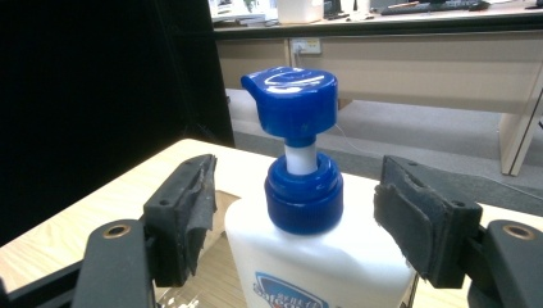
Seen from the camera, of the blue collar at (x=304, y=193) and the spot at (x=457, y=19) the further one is the spot at (x=457, y=19).
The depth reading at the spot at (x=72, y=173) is 117.4 cm.
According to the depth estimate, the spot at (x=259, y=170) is 55.6 cm from the camera.
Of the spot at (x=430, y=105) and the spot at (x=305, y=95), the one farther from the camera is the spot at (x=430, y=105).
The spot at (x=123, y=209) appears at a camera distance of 50.4 cm.
